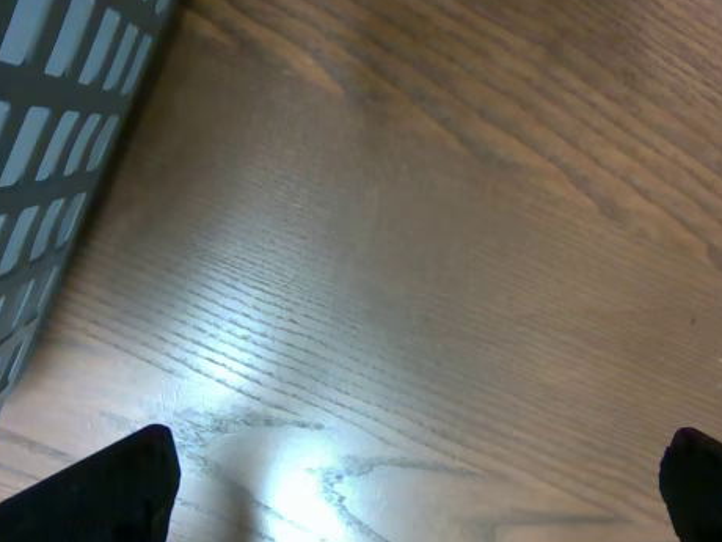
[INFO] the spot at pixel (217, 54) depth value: 27.3 cm.
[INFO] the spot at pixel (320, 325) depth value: 30.2 cm.
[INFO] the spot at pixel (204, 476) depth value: 31.8 cm.
